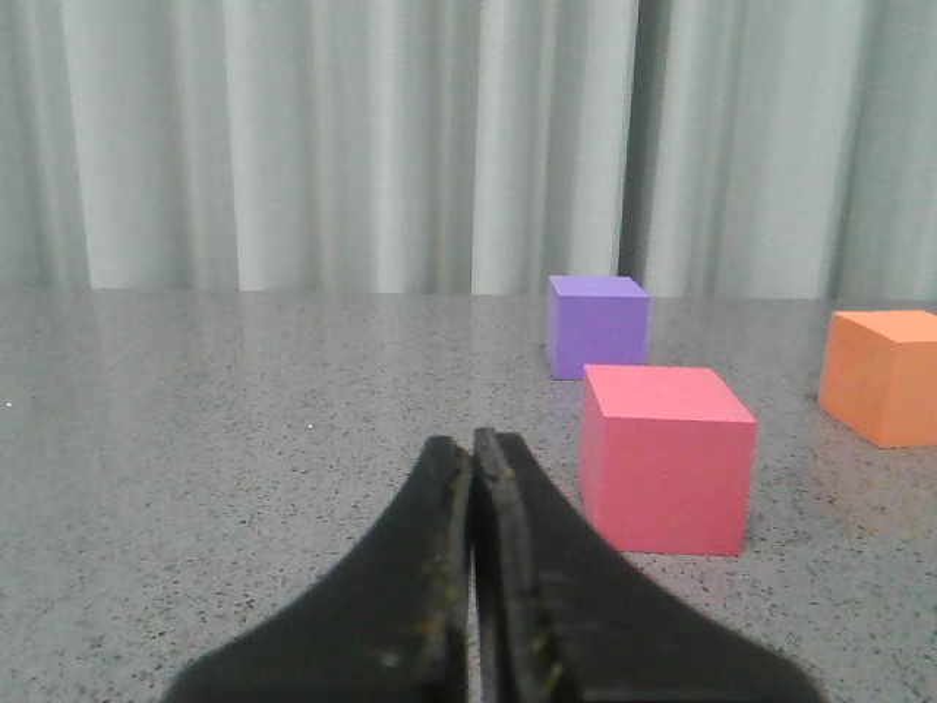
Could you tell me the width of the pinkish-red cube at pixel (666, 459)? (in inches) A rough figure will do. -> The estimated width of the pinkish-red cube at pixel (666, 459) is 3 in.
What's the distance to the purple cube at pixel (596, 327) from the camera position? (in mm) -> The camera is separated from the purple cube at pixel (596, 327) by 480 mm.
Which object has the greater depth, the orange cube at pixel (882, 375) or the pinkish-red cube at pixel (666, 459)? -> Between the orange cube at pixel (882, 375) and the pinkish-red cube at pixel (666, 459), the more distant from the lens is the orange cube.
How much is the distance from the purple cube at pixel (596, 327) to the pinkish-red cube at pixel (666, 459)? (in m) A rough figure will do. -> From the purple cube at pixel (596, 327) to the pinkish-red cube at pixel (666, 459) it is 0.20 m.
